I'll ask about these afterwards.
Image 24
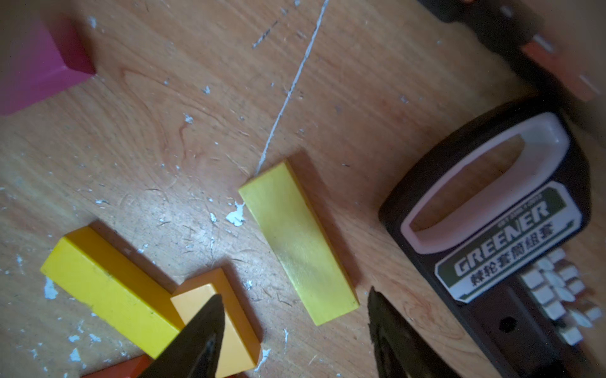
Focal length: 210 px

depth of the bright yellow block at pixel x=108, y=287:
127 mm.
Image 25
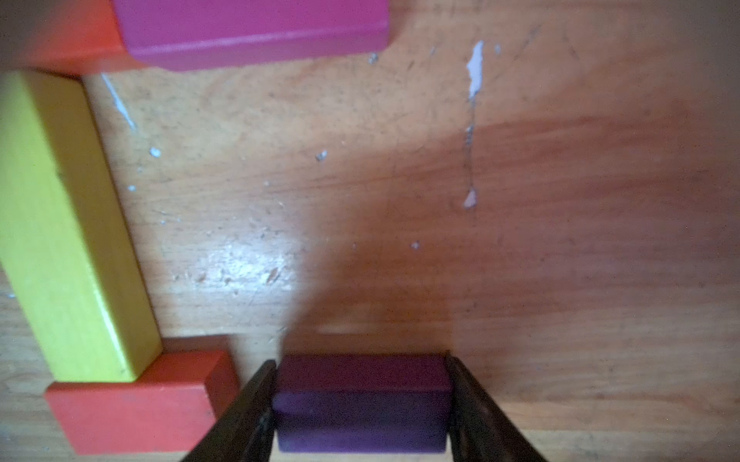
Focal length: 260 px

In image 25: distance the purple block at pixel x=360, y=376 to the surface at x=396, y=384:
12 mm.
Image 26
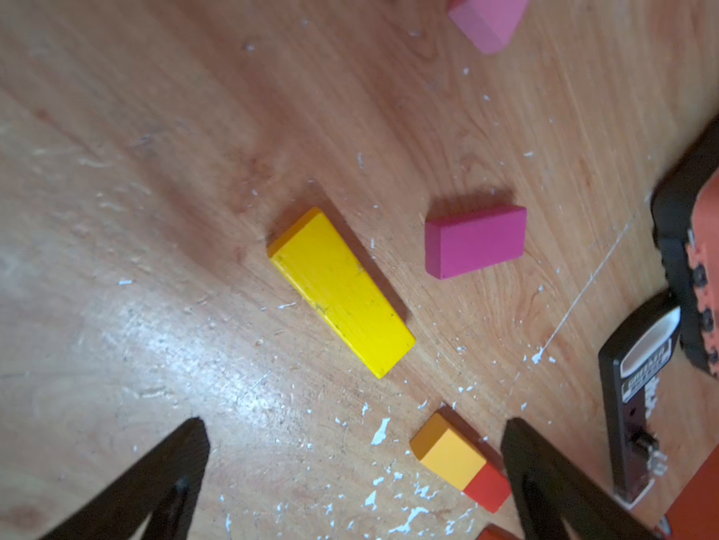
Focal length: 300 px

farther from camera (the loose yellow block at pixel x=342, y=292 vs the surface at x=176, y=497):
The loose yellow block at pixel x=342, y=292.
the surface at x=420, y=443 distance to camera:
210 mm.
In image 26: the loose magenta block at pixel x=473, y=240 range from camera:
166 mm.
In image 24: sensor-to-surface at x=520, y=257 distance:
112 mm.
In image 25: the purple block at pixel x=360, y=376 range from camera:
87 mm.
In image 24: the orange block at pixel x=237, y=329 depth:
127 mm.
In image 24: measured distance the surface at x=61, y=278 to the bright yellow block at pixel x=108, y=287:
29 mm.
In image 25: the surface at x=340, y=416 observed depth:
85 mm.
